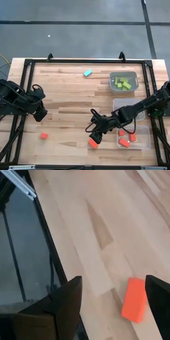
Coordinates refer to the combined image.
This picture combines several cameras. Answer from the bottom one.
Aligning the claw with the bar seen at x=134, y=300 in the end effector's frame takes 4 cm right and 8 cm down.
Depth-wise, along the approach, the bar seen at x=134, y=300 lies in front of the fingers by 9 cm.
